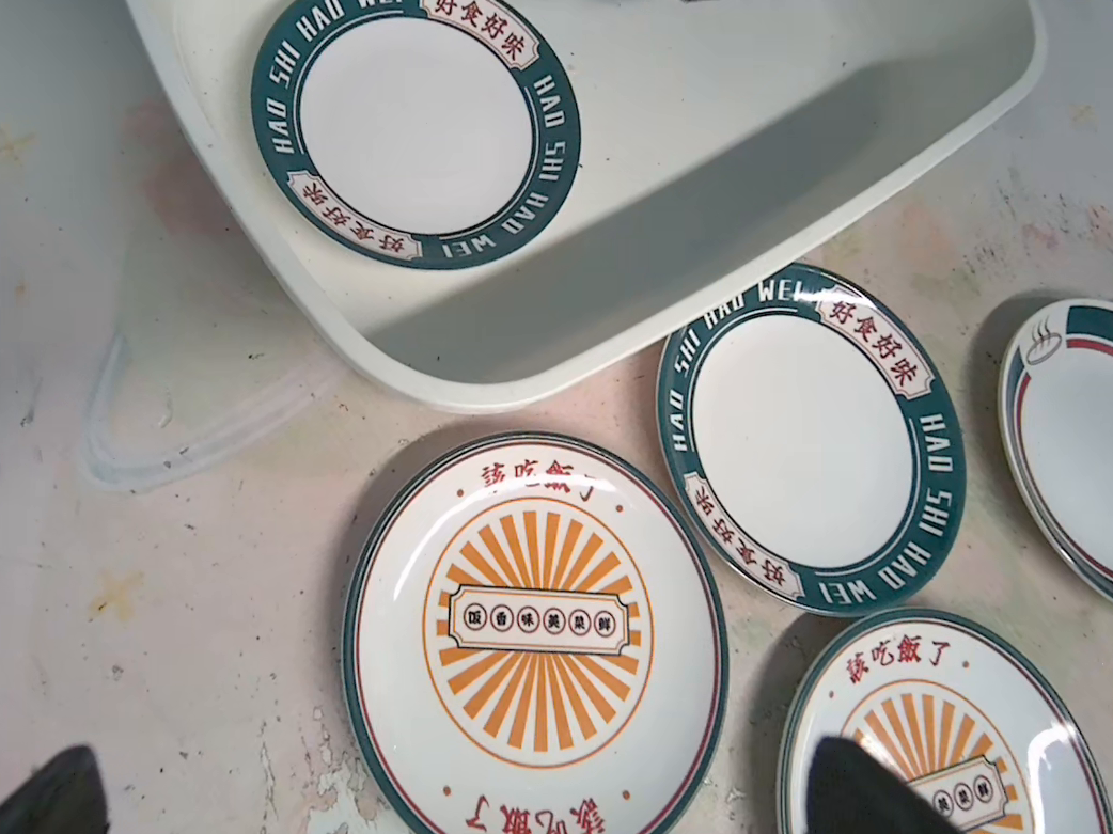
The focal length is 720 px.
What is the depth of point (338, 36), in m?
0.39
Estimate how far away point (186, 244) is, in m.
0.36
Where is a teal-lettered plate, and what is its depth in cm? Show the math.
Position in the image: (411, 92)
Edge pixels: (253, 72), (578, 165)
Span in pixels = √((578 - 253)² + (165 - 72)²) = 338 px
Real span ≈ 17.6 cm
Depth = focal length × real span / span in pixels = 720 × 17.6 / 338 = 37.5 cm
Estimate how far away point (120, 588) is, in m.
0.31
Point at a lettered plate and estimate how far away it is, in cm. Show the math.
Position in the image: (532, 612)
Edge pixels: (343, 659), (724, 659)
Span in pixels = 724 - 343 = 381 px
Real span ≈ 17.8 cm
Depth = focal length × real span / span in pixels = 720 × 17.8 / 381 = 33.6 cm
